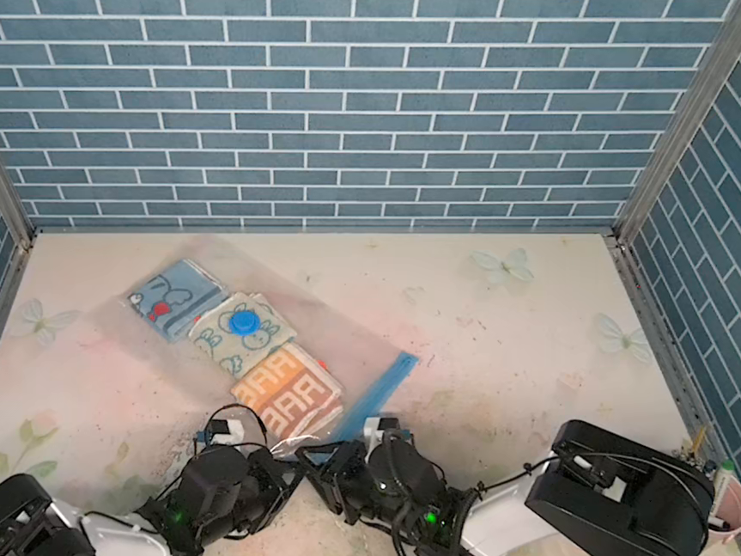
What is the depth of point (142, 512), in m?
0.68
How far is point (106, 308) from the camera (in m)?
1.11
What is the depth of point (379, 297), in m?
1.15
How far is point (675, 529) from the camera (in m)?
0.48
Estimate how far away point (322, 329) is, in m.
1.09
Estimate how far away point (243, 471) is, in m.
0.70
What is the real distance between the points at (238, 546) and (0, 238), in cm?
74.9
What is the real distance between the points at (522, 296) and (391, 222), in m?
0.29
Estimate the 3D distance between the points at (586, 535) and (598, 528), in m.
0.01
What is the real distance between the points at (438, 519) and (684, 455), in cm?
31.2
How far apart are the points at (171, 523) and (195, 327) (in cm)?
40.5
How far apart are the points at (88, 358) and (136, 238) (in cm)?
28.1
